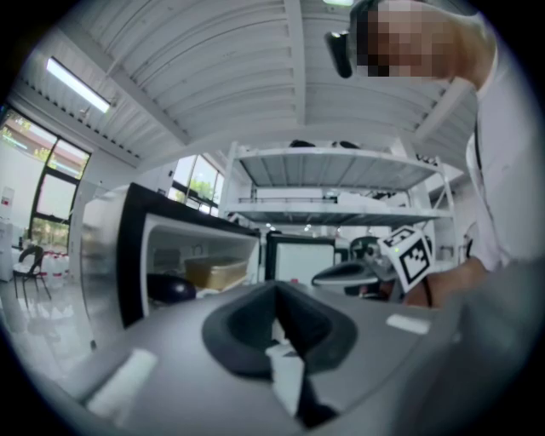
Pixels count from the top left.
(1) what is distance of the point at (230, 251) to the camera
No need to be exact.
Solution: About 45 cm.
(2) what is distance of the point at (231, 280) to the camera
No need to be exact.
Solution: About 26 cm.
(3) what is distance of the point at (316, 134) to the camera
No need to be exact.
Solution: About 151 cm.
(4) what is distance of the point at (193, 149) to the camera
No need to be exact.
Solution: About 185 cm.
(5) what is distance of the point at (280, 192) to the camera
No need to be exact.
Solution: About 598 cm.
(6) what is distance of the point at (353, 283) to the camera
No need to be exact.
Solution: About 16 cm.
